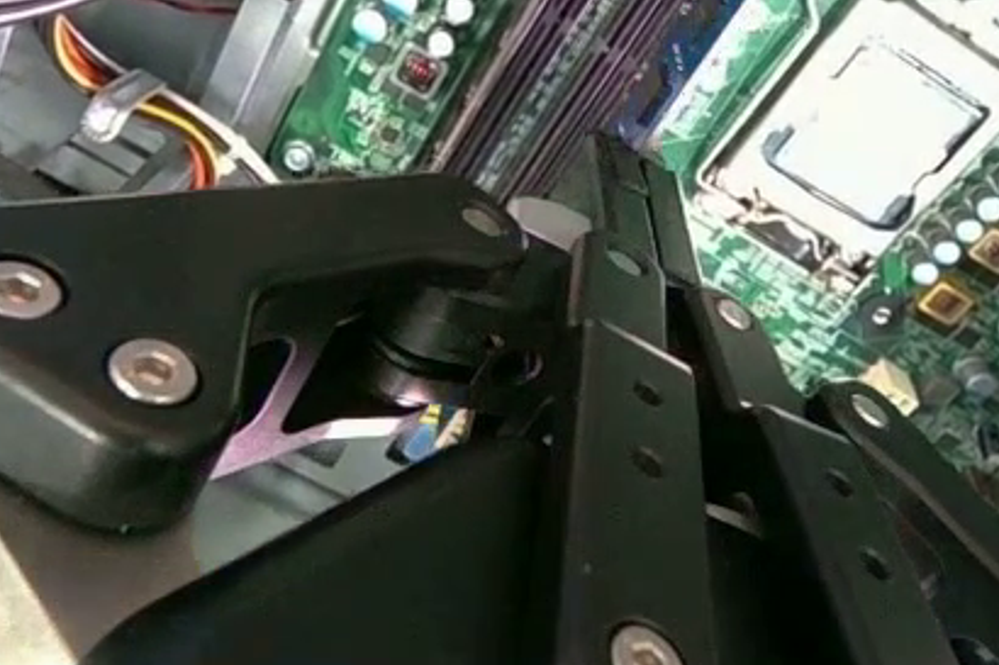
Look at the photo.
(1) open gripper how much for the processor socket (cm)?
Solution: 6.4
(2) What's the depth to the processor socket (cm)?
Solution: 21.6
